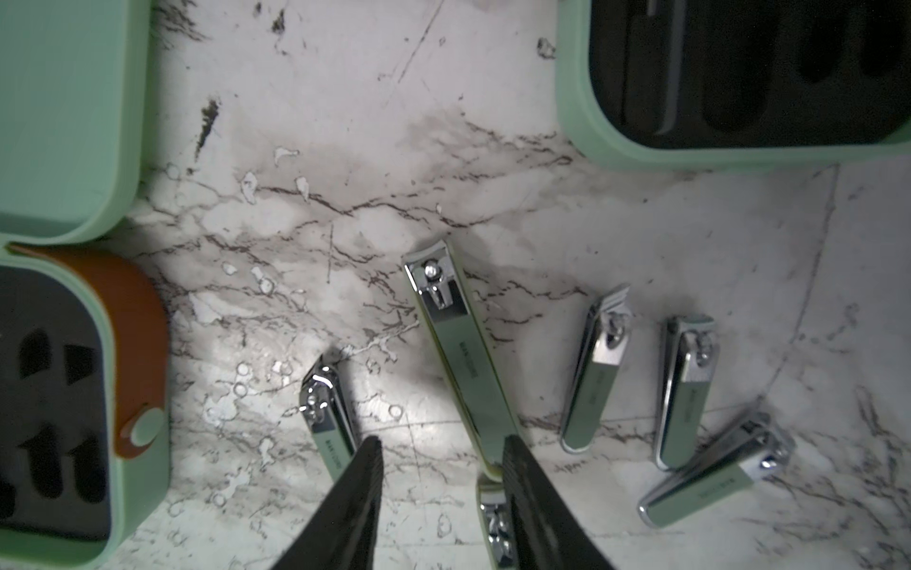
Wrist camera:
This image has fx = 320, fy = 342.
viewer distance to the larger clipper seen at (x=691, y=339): 10 cm
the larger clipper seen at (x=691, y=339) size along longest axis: 5 cm
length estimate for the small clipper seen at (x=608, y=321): 6 cm
